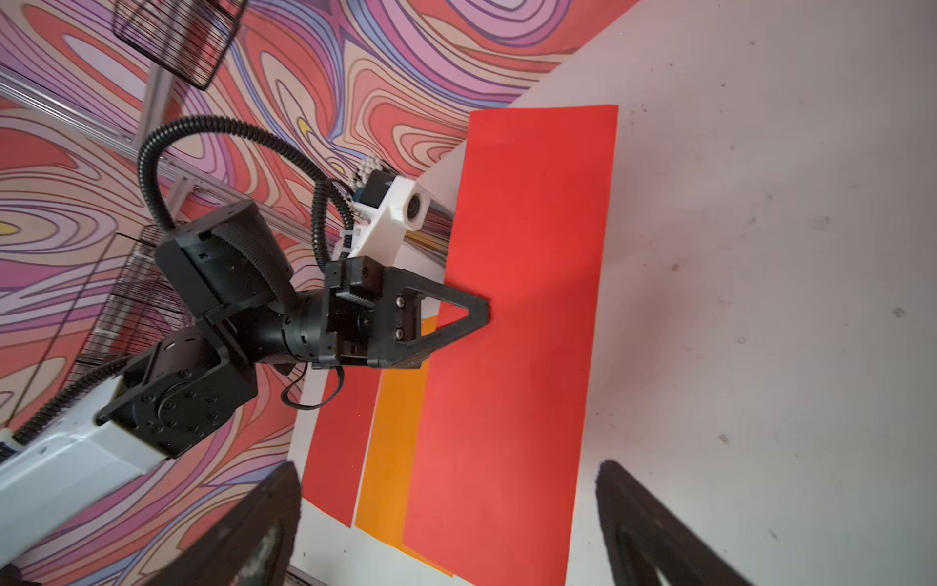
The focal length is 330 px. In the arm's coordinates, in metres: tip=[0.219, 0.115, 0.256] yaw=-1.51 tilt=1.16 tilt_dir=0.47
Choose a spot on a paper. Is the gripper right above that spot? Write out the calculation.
Paper: at (517, 330)
Going straight down, the gripper lands at: (672, 496)
Gap right in the image ≈ -0.032 m
Gap up in the image ≈ 0.088 m
Image right, in the arm's axes = (cos(yaw), sin(yaw)) = (cos(-1.51), sin(-1.51)) = (0.061, -0.998)
Image up, in the arm's axes = (-sin(yaw), cos(yaw)) = (0.998, 0.061)
Move = gap right × image right + gap up × image up = -0.032 × (0.061, -0.998) + 0.088 × (0.998, 0.061) = (0.086, 0.037) m
Target = tip + move = (0.219, 0.115) + (0.086, 0.037) = (0.305, 0.152) m
Distance to move = √(0.086² + 0.037²) = 0.094 m
Lined up (within 0.02 m)? 0.094 ≥ 0.02, so no
